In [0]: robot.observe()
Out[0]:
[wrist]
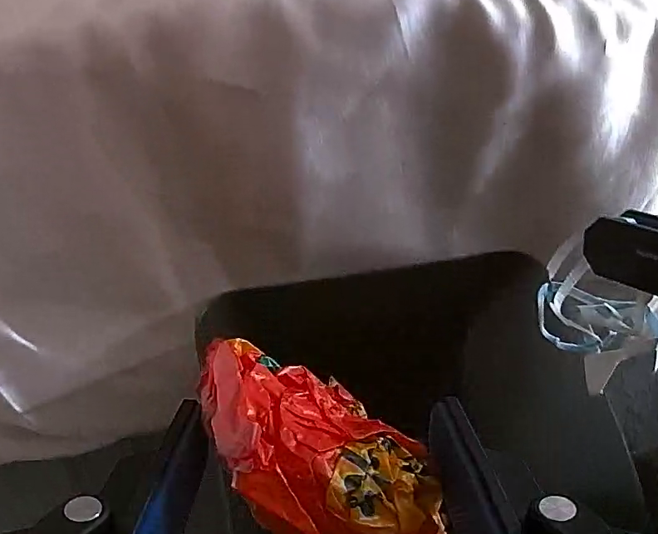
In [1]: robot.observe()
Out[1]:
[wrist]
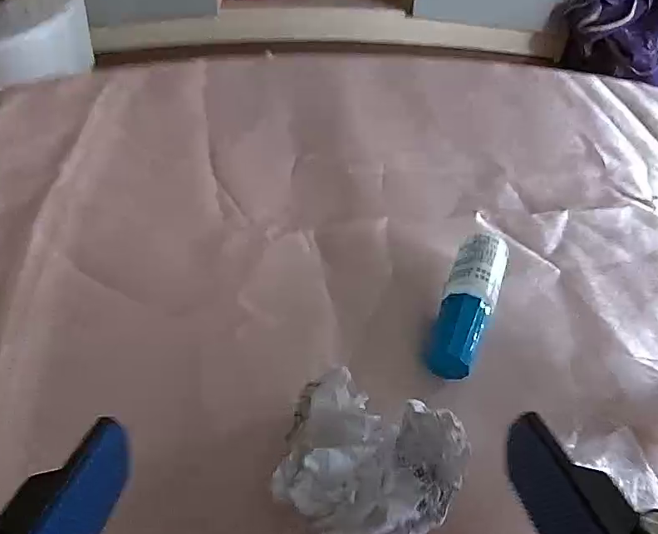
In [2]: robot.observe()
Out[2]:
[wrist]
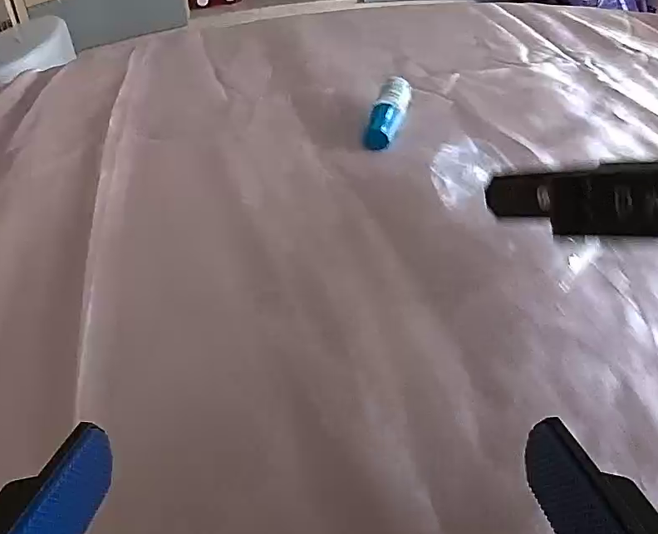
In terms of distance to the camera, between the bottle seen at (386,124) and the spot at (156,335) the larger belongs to the bottle seen at (386,124).
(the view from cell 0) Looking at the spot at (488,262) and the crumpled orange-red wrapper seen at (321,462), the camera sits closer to the crumpled orange-red wrapper seen at (321,462).
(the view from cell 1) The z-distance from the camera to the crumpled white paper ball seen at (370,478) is 11.2cm.
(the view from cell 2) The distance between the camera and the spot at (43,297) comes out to 20.0cm.
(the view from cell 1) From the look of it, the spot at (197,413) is 14.4cm from the camera.
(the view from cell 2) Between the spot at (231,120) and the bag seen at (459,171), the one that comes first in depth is the bag seen at (459,171).
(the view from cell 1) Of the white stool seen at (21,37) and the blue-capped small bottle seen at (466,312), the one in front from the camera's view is the blue-capped small bottle.
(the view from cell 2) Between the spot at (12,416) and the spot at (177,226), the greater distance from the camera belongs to the spot at (177,226).
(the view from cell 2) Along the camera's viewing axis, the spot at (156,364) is 17.7cm out.
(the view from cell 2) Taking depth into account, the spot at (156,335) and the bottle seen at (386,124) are 15.8cm apart.
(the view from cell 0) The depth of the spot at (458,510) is 8.8cm.
